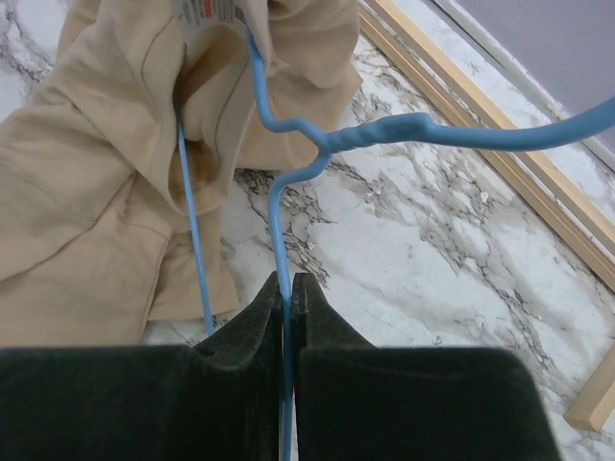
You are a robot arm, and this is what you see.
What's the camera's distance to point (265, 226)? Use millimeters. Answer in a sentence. The estimated depth of point (265, 226) from the camera is 319 mm.
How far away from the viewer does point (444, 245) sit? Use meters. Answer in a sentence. The estimated depth of point (444, 245) from the camera is 0.34 m.
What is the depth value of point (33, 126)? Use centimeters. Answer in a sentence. The camera is separated from point (33, 126) by 25 cm.
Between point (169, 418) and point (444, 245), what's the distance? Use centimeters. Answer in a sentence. A straight line from point (169, 418) to point (444, 245) would be 34 cm long.
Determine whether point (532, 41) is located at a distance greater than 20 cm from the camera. Yes
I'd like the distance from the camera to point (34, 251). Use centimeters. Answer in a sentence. Measured from the camera, point (34, 251) is 25 cm away.
